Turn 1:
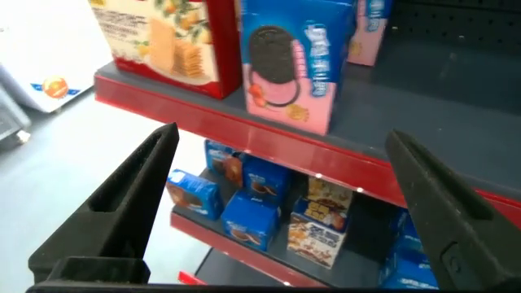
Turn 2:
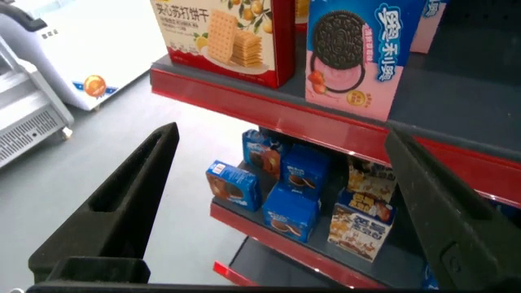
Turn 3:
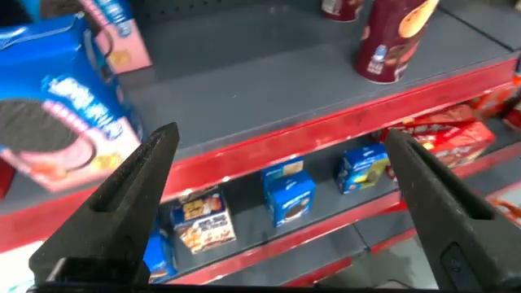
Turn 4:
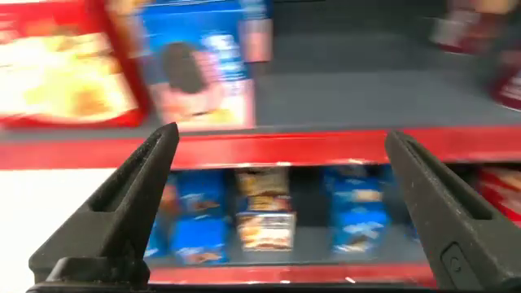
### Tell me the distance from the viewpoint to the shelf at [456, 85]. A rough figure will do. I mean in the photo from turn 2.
About 298 mm.

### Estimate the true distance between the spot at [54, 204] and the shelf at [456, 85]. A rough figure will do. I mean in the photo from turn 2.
About 1673 mm.

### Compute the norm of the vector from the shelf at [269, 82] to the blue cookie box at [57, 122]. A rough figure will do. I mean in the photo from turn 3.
About 233 mm.

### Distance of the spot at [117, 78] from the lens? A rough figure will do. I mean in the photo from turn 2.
About 1879 mm.

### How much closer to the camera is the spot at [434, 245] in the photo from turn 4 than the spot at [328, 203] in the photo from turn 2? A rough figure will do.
573 mm.

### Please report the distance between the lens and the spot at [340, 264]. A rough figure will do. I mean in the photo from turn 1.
About 580 mm.

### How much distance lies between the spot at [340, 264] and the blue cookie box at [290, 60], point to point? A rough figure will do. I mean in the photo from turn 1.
About 501 mm.

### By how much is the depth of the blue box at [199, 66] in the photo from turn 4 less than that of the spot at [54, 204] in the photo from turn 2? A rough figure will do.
1131 mm.

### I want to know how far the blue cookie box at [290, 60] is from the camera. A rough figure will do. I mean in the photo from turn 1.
About 235 mm.

